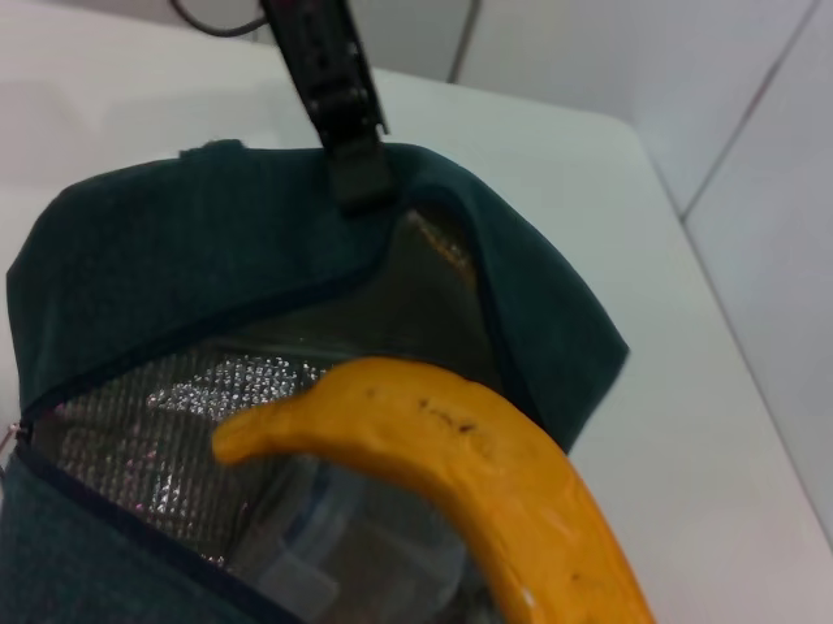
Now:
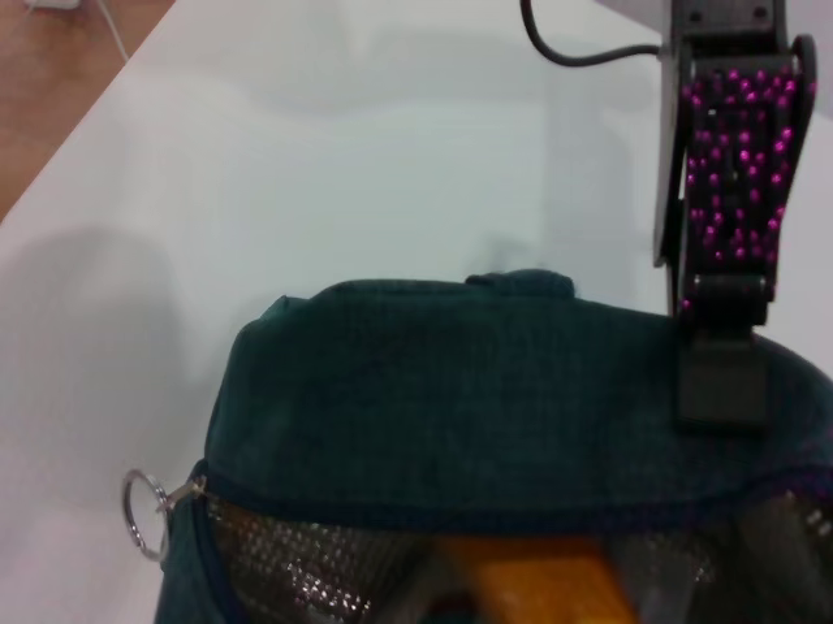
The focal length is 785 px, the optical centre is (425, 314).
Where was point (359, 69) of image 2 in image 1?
[103, 139]
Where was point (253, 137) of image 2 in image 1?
[13, 214]
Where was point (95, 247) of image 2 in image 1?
out of view
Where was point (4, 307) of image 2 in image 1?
out of view
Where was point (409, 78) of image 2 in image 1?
[152, 137]
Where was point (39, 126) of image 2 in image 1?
out of view
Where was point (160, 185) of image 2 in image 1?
out of view
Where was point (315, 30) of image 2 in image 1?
[52, 117]
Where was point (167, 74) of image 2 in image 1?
out of view
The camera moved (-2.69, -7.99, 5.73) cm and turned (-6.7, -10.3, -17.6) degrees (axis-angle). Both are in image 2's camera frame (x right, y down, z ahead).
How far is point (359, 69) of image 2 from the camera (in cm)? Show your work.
Same point in image 1: (103, 139)
Lens distortion: small
Corrected for the turn = (103, 139) rotated by (6.7, 10.3, 17.6) degrees = (327, -16)
Disparity in y = -16 - 69 = -85 px
Pixels from centre = -16 - 314 = -330 px
Depth = (focal length * move down - pixels from centre * move ahead) / disparity = (785 * (-7.99) - (-330) * 5.73) / (-85) = (-6272.15 - (-1890.9)) / (-85) = -4381.25 / (-85) = 51.5 cm
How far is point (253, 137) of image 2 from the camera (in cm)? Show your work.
Same point in image 1: (13, 214)
Lens distortion: small
Corrected for the turn = (13, 214) rotated by (6.7, 10.3, 17.6) degrees = (228, 35)
Disparity in y = 35 - 137 = -102 px
Pixels from centre = 35 - 314 = -279 px
Depth = (focal length * move down - pixels from centre * move ahead) / disparity = (785 * (-7.99) - (-279) * 5.73) / (-102) = (-6272.15 - (-1598.67)) / (-102) = -4673.48 / (-102) = 45.8 cm
